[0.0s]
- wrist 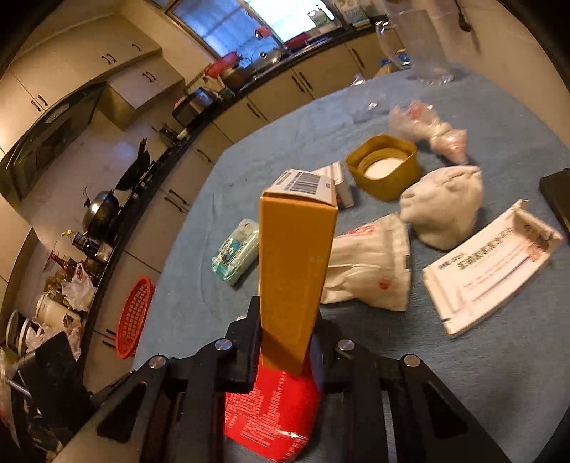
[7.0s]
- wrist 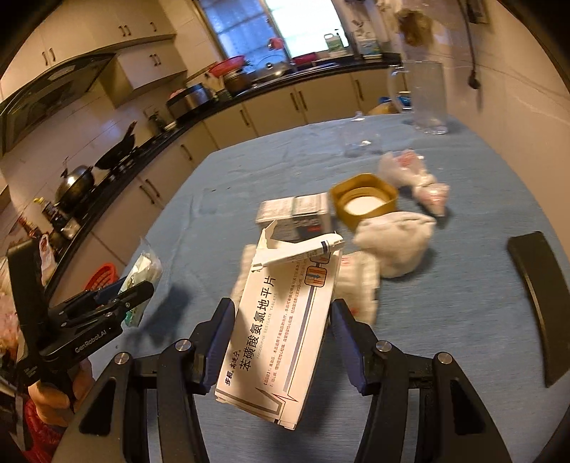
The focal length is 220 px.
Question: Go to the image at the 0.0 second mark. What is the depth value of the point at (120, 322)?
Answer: I'd say 43.8 cm.

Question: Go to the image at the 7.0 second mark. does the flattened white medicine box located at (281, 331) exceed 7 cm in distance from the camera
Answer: yes

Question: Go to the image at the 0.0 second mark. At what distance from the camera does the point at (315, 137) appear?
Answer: 33.3 cm from the camera.

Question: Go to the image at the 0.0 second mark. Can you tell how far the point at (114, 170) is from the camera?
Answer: Estimated at 119.7 cm.

